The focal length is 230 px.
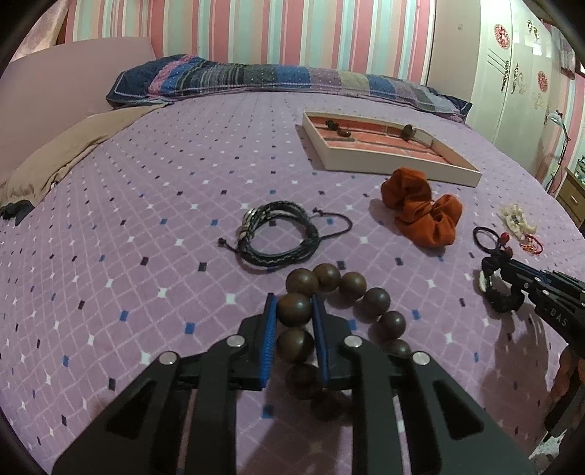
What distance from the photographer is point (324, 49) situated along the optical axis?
1.233m

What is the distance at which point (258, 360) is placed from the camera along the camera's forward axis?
6.7 cm

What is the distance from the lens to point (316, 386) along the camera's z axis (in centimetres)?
8.5

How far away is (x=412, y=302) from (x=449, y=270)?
63mm

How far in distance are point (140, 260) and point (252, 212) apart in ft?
0.349

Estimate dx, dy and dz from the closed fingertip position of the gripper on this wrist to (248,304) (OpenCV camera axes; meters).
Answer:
(-0.029, 0.008, 0.014)

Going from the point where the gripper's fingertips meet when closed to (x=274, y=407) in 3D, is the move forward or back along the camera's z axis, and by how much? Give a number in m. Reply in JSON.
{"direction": "back", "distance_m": 0.032}

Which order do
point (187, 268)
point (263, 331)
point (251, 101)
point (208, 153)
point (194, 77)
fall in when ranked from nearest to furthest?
point (263, 331), point (187, 268), point (208, 153), point (251, 101), point (194, 77)

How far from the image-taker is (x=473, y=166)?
1.091 feet

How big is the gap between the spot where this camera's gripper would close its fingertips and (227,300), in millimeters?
47

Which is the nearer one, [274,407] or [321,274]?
[274,407]

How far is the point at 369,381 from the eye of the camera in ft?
0.172

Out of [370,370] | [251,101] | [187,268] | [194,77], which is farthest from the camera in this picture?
[194,77]

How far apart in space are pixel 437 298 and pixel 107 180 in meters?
0.461

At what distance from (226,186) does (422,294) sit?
0.750ft

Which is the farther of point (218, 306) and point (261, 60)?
point (261, 60)

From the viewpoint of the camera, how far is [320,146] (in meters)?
0.312

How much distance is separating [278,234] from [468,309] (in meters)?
0.183

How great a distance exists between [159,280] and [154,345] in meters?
0.052

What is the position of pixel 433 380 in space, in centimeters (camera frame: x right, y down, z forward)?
(4.2, 4.2, 4.8)

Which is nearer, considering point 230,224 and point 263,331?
point 263,331

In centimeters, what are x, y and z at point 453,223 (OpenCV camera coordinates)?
(16.0, -1.6, 18.3)

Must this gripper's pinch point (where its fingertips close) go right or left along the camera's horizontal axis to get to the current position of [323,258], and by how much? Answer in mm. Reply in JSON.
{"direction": "right", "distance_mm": 25}

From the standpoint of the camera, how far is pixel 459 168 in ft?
0.988

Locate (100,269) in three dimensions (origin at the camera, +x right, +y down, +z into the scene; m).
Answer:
(-0.171, 0.026, 0.145)

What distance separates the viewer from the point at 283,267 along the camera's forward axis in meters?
0.169

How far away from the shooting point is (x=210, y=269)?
6.35 inches
